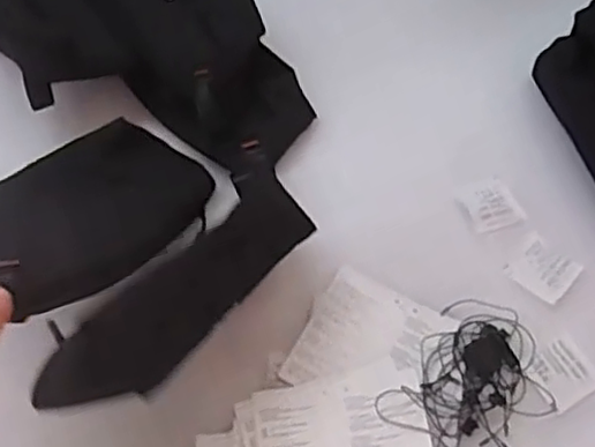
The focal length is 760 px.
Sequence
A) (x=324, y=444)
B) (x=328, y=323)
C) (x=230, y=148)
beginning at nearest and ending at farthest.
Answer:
(x=324, y=444) < (x=328, y=323) < (x=230, y=148)

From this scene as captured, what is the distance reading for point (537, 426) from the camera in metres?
0.459

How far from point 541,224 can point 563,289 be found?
5.4cm

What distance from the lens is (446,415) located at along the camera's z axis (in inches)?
17.88

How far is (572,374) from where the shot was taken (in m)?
0.474

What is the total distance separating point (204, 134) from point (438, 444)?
10.34 inches

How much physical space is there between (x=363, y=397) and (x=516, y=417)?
94mm

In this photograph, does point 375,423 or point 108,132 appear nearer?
point 375,423

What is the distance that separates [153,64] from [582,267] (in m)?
0.332

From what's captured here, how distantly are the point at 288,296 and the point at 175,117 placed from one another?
16.4 cm

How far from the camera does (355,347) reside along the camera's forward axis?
48.1cm

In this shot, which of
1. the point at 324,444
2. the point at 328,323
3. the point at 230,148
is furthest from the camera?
the point at 230,148

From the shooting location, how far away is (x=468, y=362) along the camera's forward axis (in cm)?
47.6

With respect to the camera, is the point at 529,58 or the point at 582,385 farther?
the point at 529,58

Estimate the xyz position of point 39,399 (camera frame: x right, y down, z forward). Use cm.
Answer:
(-13.4, 9.1, 40.4)

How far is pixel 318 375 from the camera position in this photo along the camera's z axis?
46.9cm

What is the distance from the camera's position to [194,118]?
54.4 cm

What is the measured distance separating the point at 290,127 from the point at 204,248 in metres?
0.180

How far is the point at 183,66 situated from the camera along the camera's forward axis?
0.531 m

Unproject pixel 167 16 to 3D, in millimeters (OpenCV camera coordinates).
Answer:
(-94, -150, 548)

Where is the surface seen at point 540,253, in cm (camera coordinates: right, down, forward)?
(16.8, 2.1, 52.3)

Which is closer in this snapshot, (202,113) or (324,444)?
(324,444)

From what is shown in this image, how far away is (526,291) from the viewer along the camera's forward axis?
1.646 feet
